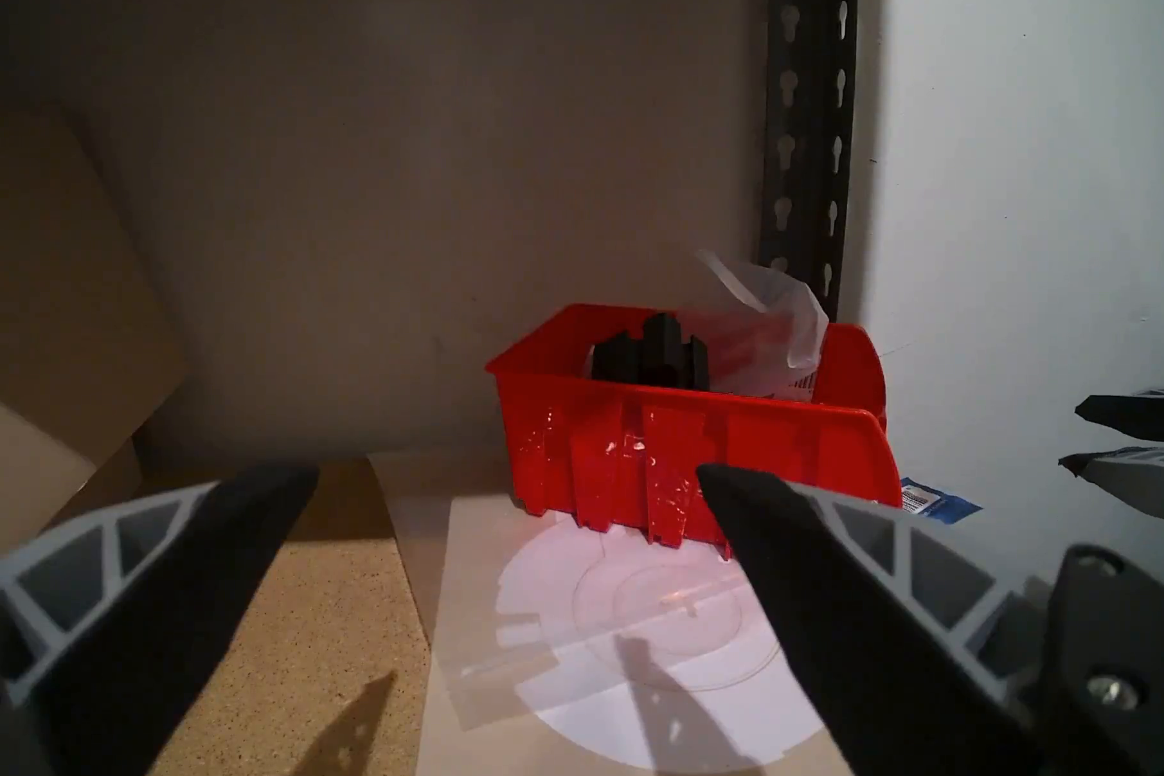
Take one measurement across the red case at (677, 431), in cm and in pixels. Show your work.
Real span: about 14.5 cm
Edges: (502, 418), (889, 448)
Span in the image = sqrt((889 - 502)^2 + (448 - 418)^2) = 388 px
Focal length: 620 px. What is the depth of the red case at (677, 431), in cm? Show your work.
Distance = focal length * real span / span in the image = 620 * 14.5 / 388 = 23.2 cm
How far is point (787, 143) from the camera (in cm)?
37.0
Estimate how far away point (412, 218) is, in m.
0.39
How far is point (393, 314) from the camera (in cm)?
40.8
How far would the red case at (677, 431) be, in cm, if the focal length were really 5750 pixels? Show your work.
Distance = focal length * real span / span in the image = 5750 * 14.5 / 388 = 214.9 cm
